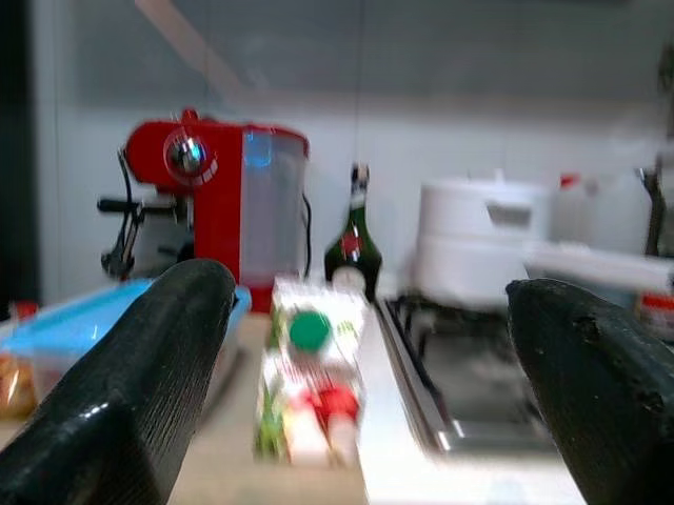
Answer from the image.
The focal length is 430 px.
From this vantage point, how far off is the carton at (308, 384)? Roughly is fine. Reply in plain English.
The depth is 291 millimeters.
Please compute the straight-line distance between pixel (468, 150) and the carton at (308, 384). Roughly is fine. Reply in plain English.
Just about 675 millimeters.
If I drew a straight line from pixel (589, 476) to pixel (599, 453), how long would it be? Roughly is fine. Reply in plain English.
Roughly 6 millimeters in a straight line.
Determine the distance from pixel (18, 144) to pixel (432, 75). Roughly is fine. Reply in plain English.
Somewhere around 776 millimeters.
